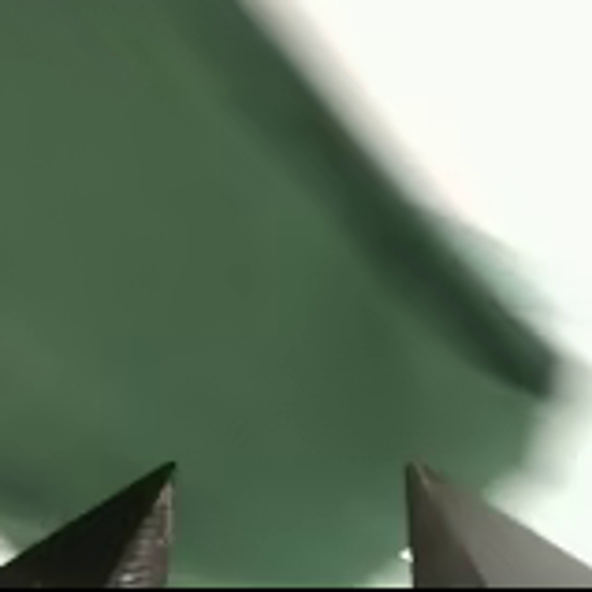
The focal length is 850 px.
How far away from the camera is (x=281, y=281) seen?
263mm

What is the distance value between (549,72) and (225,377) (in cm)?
13.4

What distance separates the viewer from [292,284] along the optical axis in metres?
0.264

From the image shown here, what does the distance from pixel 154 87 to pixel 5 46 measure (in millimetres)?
42

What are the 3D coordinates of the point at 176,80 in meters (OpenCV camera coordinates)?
(-0.033, -0.060, 0.239)

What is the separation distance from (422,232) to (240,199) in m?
0.055

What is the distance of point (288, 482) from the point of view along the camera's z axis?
295 mm

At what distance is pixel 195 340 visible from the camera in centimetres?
27.4

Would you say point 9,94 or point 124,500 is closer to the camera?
point 124,500

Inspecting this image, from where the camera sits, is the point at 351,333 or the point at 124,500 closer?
the point at 124,500

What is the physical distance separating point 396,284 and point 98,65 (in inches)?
4.22

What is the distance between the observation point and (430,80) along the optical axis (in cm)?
23.6

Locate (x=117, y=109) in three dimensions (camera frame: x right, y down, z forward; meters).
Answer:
(-0.051, -0.053, 0.244)

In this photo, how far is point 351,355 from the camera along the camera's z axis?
273 mm

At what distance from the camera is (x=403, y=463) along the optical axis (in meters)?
0.288

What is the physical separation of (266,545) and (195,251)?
0.116 metres

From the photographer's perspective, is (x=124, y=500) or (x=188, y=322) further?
(x=188, y=322)

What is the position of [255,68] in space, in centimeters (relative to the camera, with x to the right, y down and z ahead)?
(-1.1, -6.3, 23.7)

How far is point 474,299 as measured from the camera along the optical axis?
0.262 m

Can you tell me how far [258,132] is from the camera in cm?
24.4

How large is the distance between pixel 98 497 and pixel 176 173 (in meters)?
0.126
